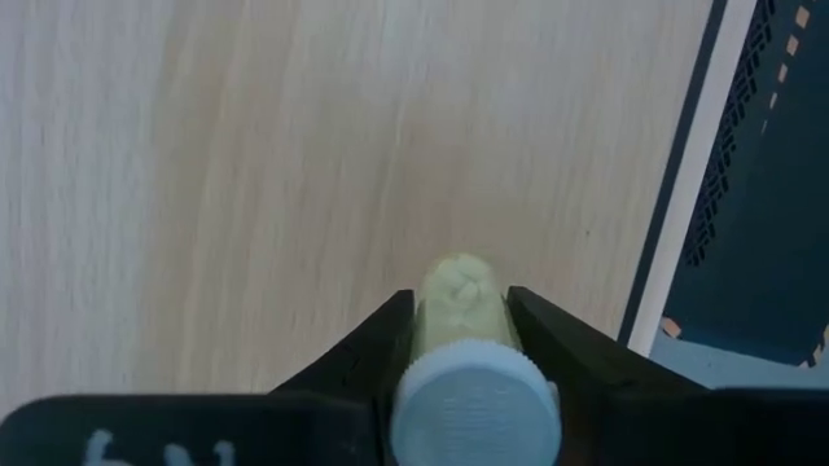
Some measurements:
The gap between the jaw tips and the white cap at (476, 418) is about 4.9 centimetres.
